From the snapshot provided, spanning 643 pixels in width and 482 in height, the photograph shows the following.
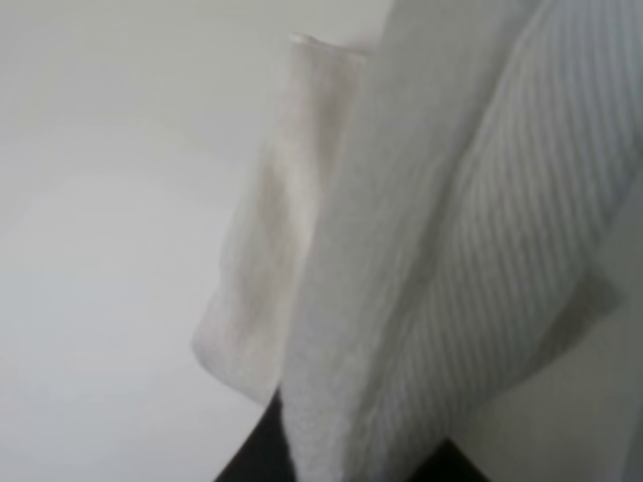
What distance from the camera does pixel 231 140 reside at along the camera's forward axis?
31.7cm

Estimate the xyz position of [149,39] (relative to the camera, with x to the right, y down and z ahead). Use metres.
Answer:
(-0.097, -0.114, 0.344)

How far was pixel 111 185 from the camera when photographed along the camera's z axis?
0.348m

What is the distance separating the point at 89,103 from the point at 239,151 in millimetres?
108

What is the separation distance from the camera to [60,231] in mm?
360

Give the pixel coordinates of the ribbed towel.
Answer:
(431, 221)

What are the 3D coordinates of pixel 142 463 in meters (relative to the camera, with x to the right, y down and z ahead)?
(-0.095, 0.116, 0.325)

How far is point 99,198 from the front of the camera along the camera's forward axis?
350 mm

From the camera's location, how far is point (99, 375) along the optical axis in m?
0.341

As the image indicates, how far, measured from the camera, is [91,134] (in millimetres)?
356

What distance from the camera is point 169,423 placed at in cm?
32.1

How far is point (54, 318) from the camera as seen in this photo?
0.357m

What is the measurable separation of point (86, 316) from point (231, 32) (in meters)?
0.176

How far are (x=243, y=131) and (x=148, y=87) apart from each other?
0.069m

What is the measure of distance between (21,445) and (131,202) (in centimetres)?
15.7
